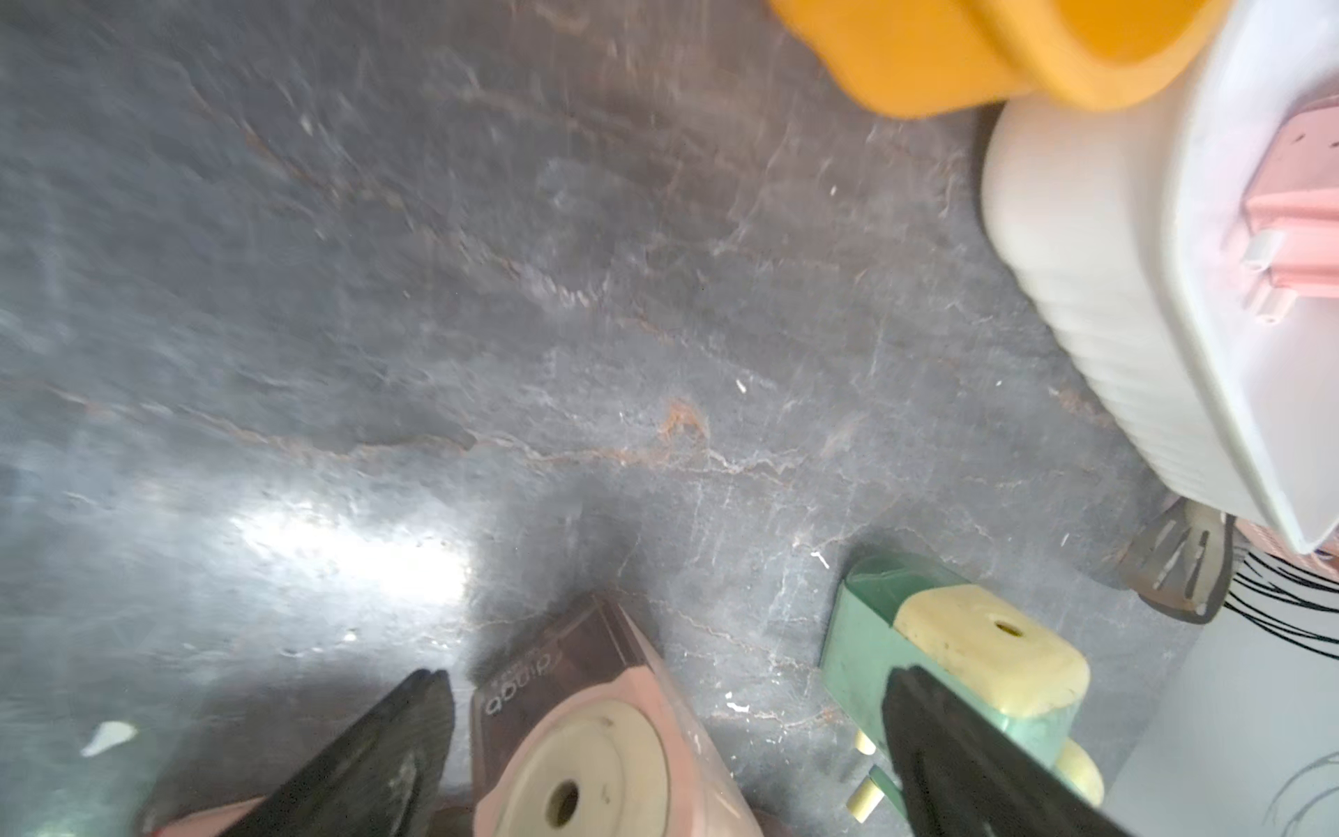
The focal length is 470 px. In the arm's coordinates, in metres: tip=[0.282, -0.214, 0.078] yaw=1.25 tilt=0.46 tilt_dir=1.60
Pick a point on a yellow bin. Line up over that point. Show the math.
Yellow bin: at (918, 56)
Spot straight below the gripper: (573, 519)
Error right in the image: about 0.083 m
Error up in the image: about 0.122 m
Image right, in the arm's axes = (cos(yaw), sin(yaw)) = (cos(1.25), sin(1.25)) = (0.315, 0.949)
Image up, in the arm's axes = (-sin(yaw), cos(yaw)) = (-0.949, 0.315)
Move = error right * image right + error up * image up = 0.083 * (0.315, 0.949) + 0.122 * (-0.949, 0.315) = (-0.090, 0.117) m
Goal = tip + move = (0.282, -0.214) + (-0.090, 0.117) = (0.192, -0.097) m
Length of the move = sqrt((-0.090)^2 + 0.117^2) = 0.148 m
Already lined up (within 0.02 m)? 0.148 >= 0.02, so no
